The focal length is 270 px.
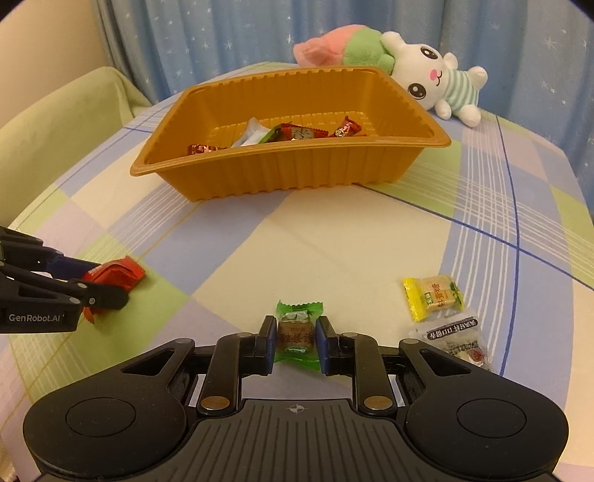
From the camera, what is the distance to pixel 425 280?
177mm

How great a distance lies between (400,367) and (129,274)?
20.0cm

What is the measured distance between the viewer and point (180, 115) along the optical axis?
280 mm

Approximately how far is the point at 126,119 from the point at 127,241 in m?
1.188

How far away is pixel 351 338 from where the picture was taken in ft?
0.313

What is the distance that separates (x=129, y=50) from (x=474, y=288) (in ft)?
5.024

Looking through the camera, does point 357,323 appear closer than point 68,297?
No

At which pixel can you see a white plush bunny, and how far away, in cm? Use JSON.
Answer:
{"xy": [430, 79], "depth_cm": 32.4}

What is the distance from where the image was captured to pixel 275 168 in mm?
224

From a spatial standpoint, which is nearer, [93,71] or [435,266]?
[435,266]

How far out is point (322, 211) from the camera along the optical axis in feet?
0.787

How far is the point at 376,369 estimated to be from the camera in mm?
72

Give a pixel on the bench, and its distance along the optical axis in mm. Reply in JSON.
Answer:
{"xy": [334, 236], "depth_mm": 221}

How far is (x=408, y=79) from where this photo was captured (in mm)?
337

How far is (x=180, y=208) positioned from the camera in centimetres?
25.8

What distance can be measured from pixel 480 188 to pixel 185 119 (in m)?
0.353

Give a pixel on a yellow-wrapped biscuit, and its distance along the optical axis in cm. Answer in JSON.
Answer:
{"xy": [432, 296], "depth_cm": 16.9}

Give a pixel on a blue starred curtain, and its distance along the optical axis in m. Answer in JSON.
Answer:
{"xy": [242, 33], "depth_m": 0.649}

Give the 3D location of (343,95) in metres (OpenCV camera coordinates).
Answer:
(0.064, -0.221, 0.331)

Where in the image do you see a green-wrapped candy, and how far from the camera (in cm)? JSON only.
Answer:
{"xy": [297, 335], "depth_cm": 13.3}

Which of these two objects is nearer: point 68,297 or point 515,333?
point 68,297

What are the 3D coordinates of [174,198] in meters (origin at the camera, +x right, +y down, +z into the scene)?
(-0.128, -0.061, 0.268)
